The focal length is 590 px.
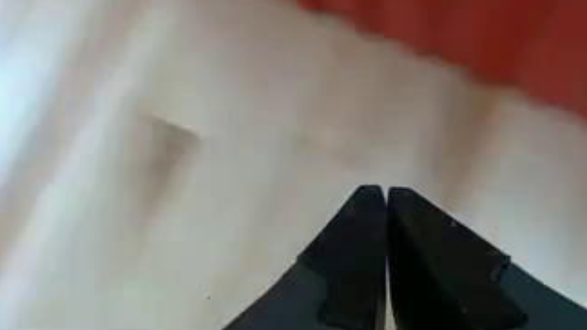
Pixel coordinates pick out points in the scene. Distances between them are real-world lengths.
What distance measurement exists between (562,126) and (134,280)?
8.78 inches

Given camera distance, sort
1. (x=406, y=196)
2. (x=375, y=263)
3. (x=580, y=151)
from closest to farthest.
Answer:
(x=375, y=263)
(x=406, y=196)
(x=580, y=151)

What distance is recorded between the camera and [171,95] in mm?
316

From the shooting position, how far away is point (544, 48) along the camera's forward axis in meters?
0.221

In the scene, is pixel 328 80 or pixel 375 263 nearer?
pixel 375 263

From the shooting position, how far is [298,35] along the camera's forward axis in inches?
12.20

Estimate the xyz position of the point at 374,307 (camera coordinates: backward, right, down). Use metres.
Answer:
(-0.065, 0.009, 0.015)

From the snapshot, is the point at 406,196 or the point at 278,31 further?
the point at 278,31

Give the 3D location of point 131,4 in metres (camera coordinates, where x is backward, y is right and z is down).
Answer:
(-0.330, -0.091, -0.091)

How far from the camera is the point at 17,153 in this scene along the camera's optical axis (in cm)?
32.5

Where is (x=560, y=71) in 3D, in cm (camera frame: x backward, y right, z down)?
(-23.4, 11.1, -3.9)

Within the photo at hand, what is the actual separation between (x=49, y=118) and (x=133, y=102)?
1.87 inches

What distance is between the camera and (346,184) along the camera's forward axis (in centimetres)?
29.1

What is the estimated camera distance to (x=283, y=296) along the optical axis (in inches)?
2.64

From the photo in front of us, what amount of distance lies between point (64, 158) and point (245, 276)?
0.117 meters

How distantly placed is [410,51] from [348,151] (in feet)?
0.201

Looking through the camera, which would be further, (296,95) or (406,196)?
(296,95)

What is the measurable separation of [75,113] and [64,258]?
0.076 m

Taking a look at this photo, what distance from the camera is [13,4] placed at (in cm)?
34.3

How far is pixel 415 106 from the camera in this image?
0.292 m

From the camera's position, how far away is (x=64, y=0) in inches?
13.32

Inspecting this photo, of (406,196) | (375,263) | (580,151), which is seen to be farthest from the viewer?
(580,151)

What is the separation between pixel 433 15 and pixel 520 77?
0.053m
